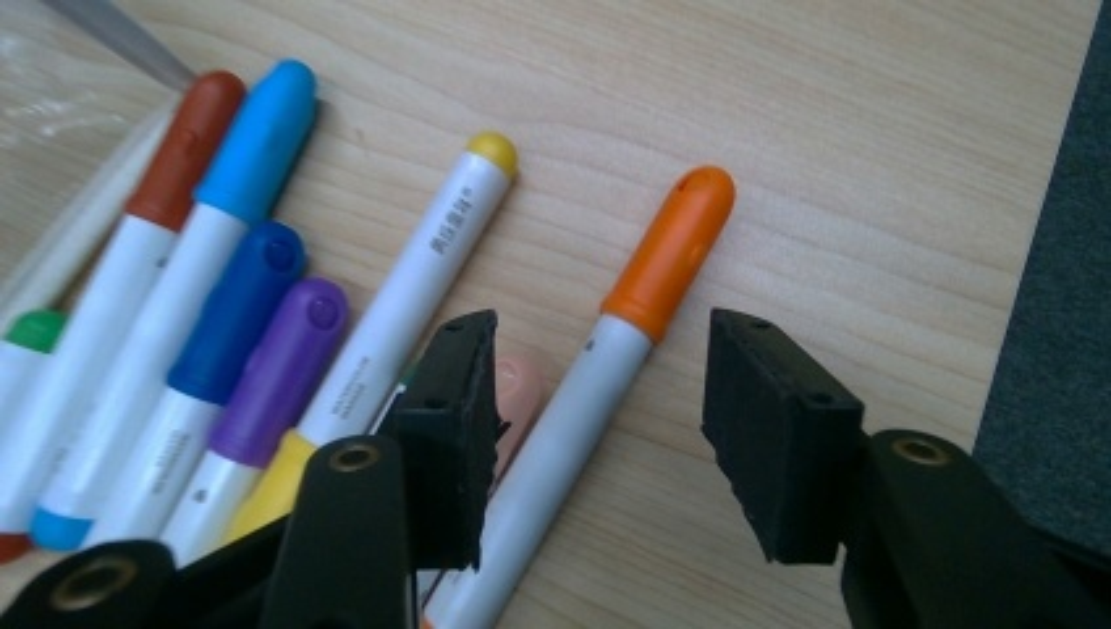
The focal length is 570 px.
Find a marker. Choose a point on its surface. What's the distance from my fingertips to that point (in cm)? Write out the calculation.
Where the fingertips would meet: pixel (599, 347), depth ≈ 11.2 cm
Marker: pixel (472, 596), depth ≈ 12.5 cm
Ahead = object depth - fingertip depth = 12.5 - 11.2 = 1.3 cm
Right of the fingertips ≈ -2.7 cm
Down from the fingertips ≈ 5.6 cm
Straight-line distance = √(ahead² + right² + down²) = √(1.3² + (-2.7)² + 5.6²) = 6.4 cm
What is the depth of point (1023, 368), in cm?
76.6
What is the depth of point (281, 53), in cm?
17.1
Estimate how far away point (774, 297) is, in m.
0.149
